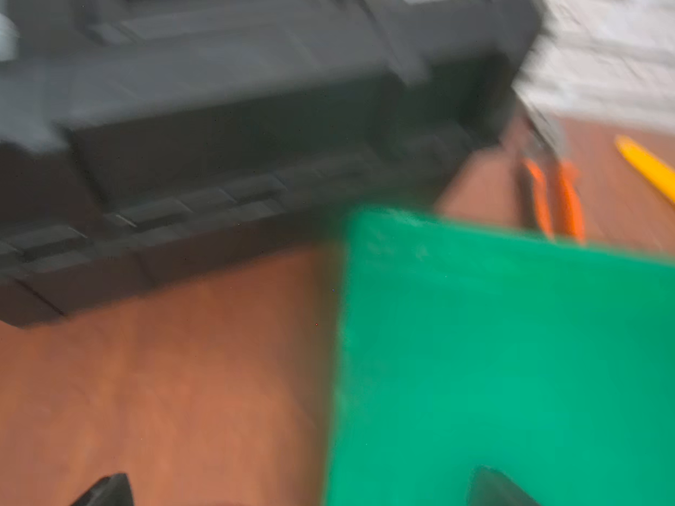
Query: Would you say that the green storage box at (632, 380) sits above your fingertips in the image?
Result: Yes
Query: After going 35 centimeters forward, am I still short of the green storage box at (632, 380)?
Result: No
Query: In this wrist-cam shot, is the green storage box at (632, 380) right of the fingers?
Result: Yes
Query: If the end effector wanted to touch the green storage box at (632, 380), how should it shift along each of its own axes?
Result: Right 26.8 centimeters, then down 11.5 centimeters, then forward 16.7 centimeters
